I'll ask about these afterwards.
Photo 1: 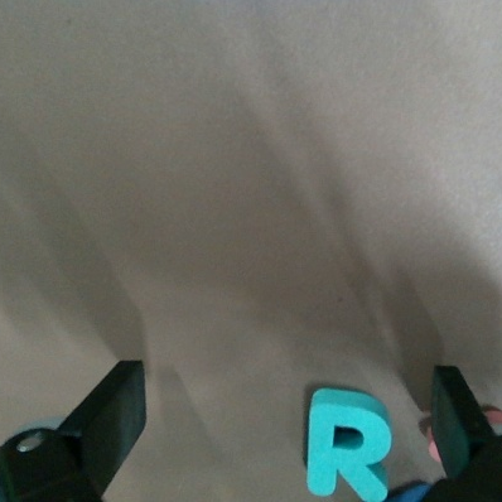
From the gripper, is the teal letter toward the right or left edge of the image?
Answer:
Right.
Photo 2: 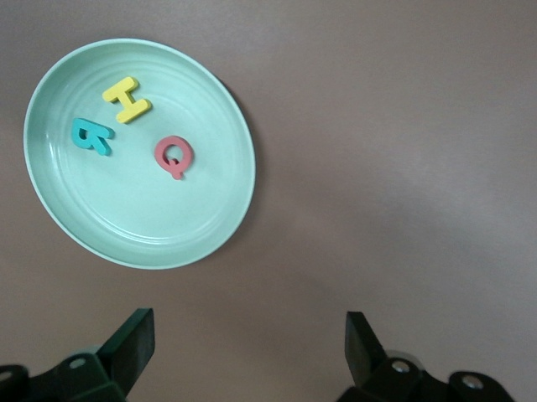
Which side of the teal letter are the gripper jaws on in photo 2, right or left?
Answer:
Right.
